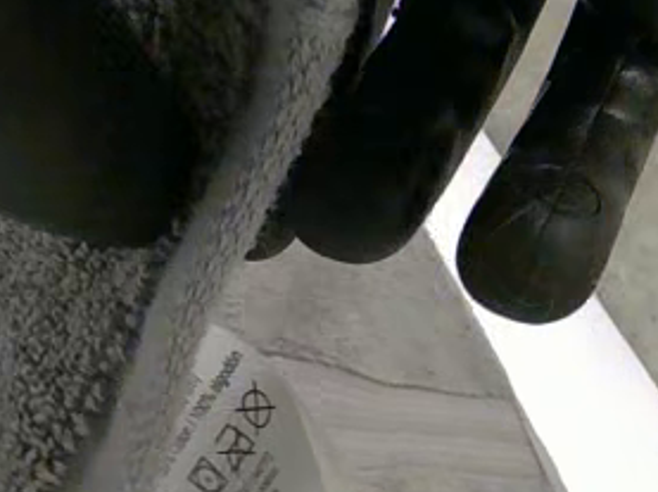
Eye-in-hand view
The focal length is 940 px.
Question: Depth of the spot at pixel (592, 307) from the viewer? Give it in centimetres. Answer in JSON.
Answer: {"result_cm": 67.9}

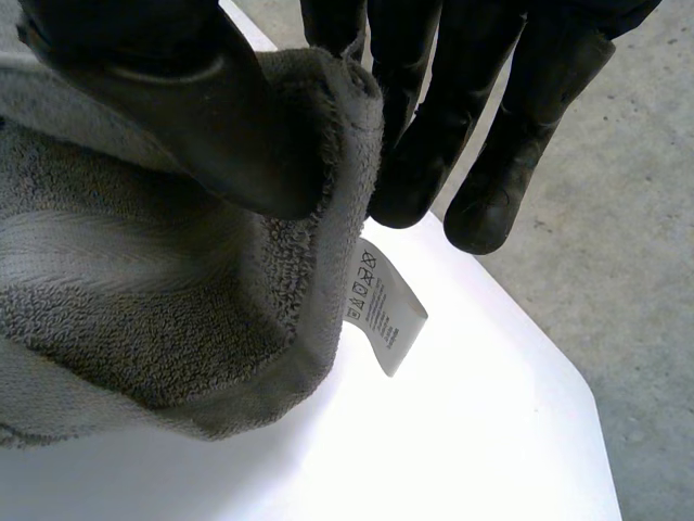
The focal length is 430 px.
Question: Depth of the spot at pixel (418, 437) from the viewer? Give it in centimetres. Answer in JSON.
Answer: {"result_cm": 26.3}

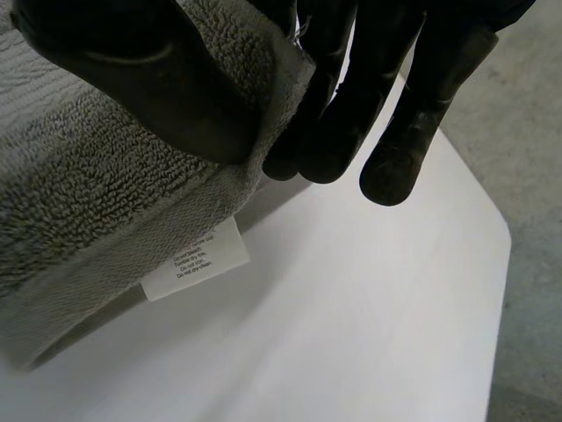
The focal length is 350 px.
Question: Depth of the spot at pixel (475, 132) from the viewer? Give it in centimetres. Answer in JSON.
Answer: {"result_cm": 56.2}

